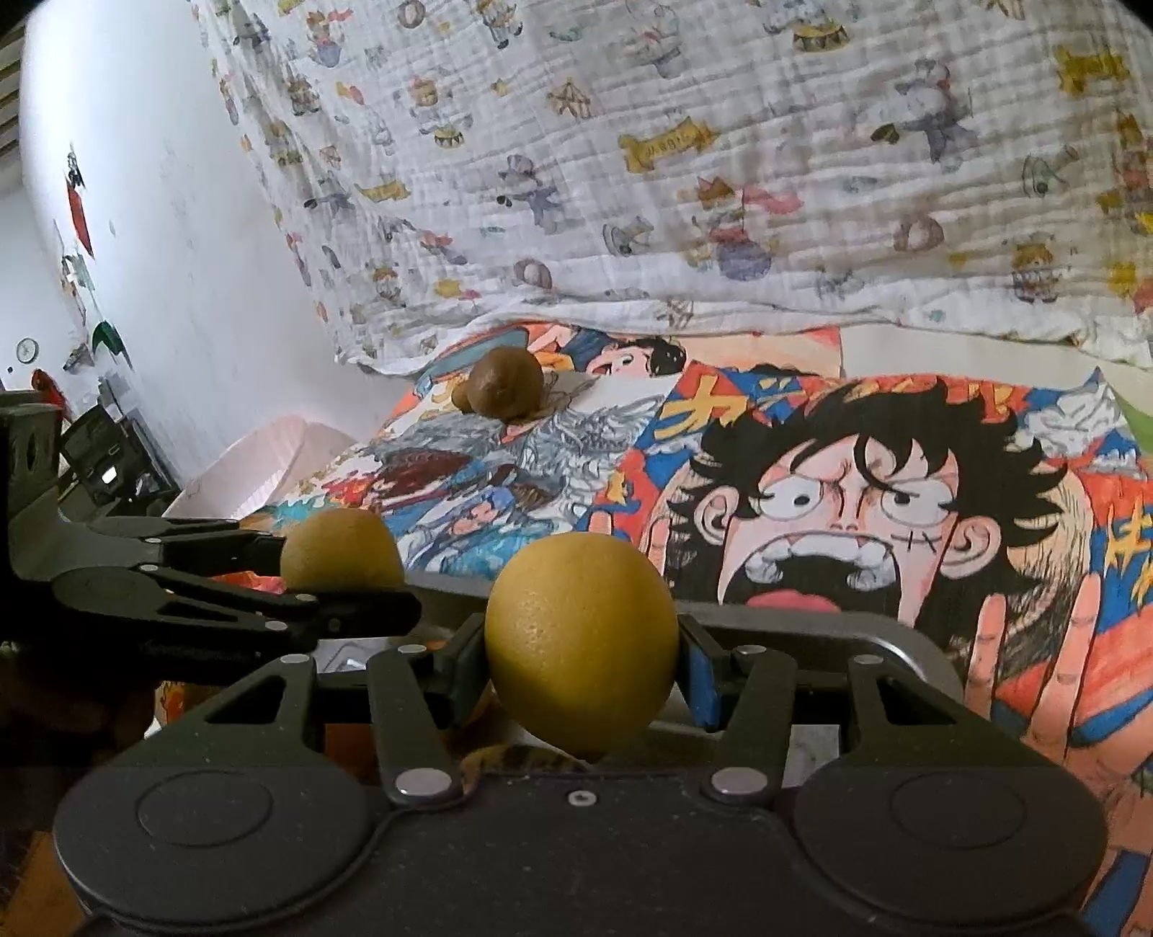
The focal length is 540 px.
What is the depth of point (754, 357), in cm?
34.7
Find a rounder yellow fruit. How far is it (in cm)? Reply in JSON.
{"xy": [581, 642], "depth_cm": 11.3}
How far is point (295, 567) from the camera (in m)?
0.190
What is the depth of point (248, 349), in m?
0.932
